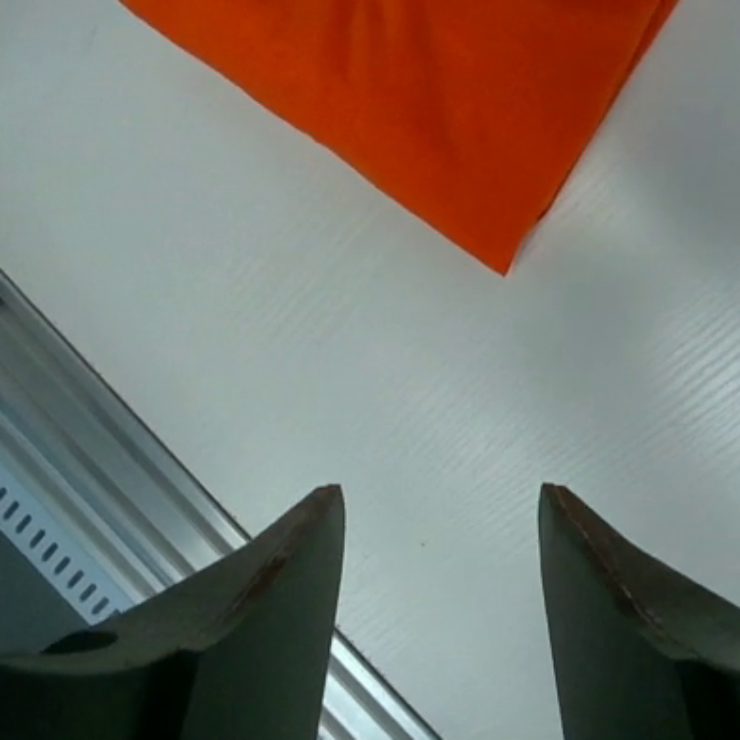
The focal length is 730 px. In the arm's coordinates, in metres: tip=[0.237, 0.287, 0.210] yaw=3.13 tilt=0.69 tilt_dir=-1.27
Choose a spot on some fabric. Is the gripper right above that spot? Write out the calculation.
Fabric: at (462, 74)
Where the gripper would land: (555, 336)
Offset right in the picture ≈ -0.037 m
Offset up in the picture ≈ 0.109 m
Picture right, in the arm's axes = (cos(yaw), sin(yaw)) = (cos(3.13), sin(3.13)) = (-1.000, 0.012)
Picture up, in the arm's axes = (-sin(yaw), cos(yaw)) = (-0.012, -1.000)
Move = offset right × picture right + offset up × picture up = -0.037 × (-1.000, 0.012) + 0.109 × (-0.012, -1.000) = (0.036, -0.109) m
New position = tip + move = (0.237, 0.287) + (0.036, -0.109) = (0.273, 0.178) m
Length of the move = √(0.036² + (-0.109)²) = 0.115 m
Lined up (within 0.02 m)? 0.115 ≥ 0.02, so no
